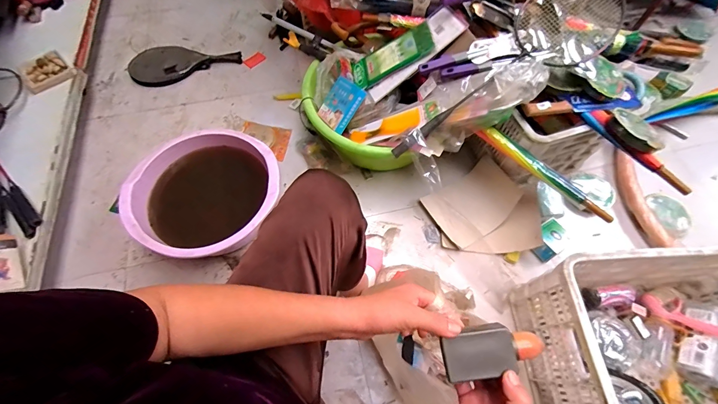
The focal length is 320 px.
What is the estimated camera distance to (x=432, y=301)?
388mm

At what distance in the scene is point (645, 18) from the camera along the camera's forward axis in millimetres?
1275

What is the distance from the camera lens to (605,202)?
3.318 feet

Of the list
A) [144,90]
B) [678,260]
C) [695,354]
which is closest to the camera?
[678,260]

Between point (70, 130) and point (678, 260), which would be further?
point (70, 130)

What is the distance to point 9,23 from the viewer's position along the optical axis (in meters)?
1.171

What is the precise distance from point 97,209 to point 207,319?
0.915 meters

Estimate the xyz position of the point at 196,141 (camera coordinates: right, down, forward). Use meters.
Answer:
(-0.459, -0.172, 0.911)

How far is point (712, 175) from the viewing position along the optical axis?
3.423 feet

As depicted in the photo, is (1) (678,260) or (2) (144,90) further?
(2) (144,90)

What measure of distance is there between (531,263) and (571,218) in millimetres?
222

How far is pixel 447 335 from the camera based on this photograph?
35.1 centimetres

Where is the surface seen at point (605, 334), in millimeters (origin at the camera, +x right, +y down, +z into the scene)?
(609, 328, 797)

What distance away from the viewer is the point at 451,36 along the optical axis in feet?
2.734

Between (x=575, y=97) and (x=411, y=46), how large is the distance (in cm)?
43.6

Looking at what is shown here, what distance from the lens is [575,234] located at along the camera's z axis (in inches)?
38.75

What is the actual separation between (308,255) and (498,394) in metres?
0.289

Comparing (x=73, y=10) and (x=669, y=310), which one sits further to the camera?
(x=73, y=10)

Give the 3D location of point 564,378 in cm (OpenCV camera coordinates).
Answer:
(44.4, 38.0, 69.7)

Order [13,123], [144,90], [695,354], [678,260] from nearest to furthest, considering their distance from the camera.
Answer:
[678,260] → [695,354] → [13,123] → [144,90]

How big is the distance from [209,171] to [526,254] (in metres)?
0.935

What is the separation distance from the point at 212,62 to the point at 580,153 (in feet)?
4.571

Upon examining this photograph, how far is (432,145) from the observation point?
844mm
